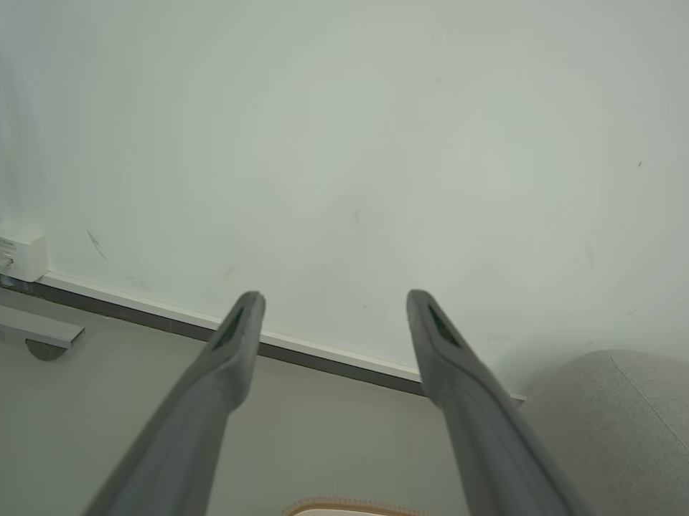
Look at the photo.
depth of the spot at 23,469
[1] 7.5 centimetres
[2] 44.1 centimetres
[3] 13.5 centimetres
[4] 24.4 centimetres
2
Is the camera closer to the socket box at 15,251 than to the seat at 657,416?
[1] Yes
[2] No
2
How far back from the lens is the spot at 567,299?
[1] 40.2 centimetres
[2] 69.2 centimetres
2
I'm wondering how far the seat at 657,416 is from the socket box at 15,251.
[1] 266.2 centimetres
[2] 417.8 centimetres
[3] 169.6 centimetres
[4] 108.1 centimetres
4
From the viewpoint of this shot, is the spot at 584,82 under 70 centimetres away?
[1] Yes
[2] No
1
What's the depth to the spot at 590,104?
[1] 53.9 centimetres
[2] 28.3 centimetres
1
